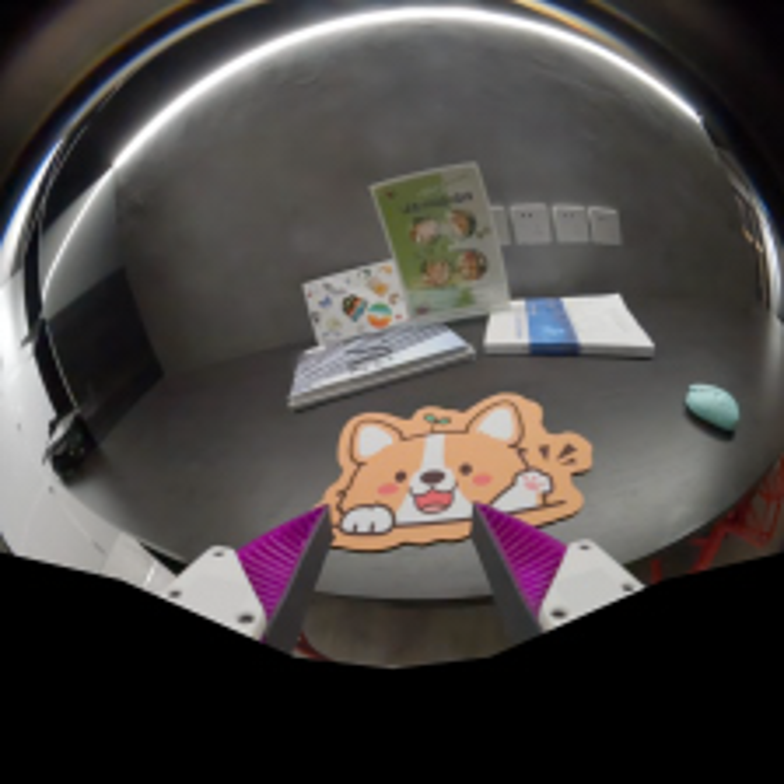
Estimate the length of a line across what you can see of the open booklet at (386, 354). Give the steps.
Actual span: about 30.3 cm
Opposite edges: (293, 382), (457, 334)
Apparent span = sqrt((457 - 293)^2 + (382 - 334)^2) = 171 px
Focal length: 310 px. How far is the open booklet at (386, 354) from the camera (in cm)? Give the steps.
Depth = focal length * actual span / apparent span = 310 * 30.3 / 171 = 54.9 cm
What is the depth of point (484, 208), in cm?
48.0
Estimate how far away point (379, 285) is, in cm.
63.8
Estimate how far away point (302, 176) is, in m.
0.538
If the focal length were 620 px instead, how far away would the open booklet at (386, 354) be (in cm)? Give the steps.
Depth = focal length * actual span / apparent span = 620 * 30.3 / 171 = 109.9 cm
